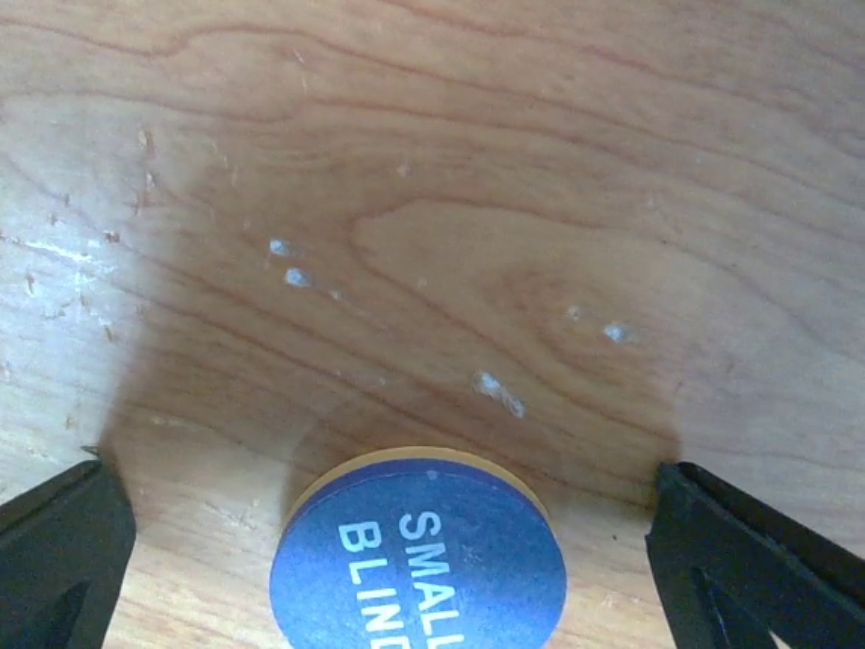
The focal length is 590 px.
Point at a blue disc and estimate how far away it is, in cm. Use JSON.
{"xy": [409, 551], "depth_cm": 9.0}
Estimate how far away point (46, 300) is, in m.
0.085
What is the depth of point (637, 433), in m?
0.091
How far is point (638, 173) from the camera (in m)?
0.078
